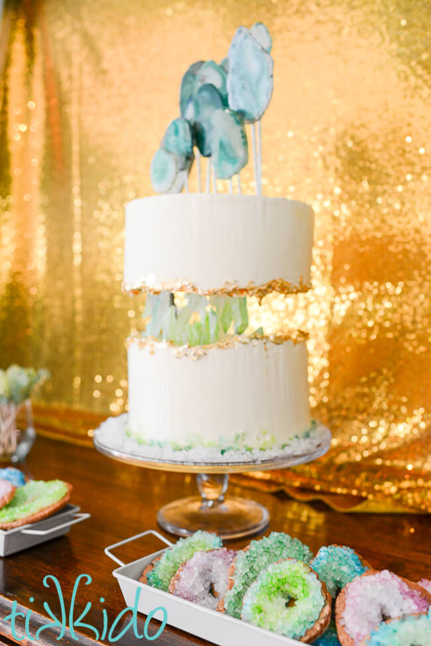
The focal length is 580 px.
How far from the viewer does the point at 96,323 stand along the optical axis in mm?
1544

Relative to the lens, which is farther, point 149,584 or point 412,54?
point 412,54

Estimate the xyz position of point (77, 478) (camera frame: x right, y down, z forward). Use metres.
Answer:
(-0.29, 0.33, 1.23)

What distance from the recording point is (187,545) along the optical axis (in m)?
0.67

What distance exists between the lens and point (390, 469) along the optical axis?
1.09m

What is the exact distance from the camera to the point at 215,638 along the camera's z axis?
0.58m

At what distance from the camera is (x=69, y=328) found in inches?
63.3

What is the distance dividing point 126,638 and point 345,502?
586 millimetres

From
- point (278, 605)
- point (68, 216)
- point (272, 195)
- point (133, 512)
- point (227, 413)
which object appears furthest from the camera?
point (68, 216)

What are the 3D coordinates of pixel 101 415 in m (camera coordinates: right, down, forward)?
(-0.30, 0.24, 1.52)

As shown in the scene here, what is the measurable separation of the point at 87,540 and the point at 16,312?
1.00 m

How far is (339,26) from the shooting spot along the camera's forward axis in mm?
1138

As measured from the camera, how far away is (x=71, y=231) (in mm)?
1591

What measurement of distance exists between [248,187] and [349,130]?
0.24 metres

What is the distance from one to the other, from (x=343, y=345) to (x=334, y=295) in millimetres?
103

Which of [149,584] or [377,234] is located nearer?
[149,584]

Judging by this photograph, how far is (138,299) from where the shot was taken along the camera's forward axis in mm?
1445

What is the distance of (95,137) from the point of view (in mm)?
1534

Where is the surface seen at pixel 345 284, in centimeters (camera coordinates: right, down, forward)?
(26, -8, 114)

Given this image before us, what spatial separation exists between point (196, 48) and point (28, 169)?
24.8 inches

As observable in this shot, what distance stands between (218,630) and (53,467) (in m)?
0.83

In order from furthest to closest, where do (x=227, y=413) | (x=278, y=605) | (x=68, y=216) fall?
(x=68, y=216), (x=227, y=413), (x=278, y=605)

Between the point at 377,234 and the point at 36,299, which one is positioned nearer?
the point at 377,234
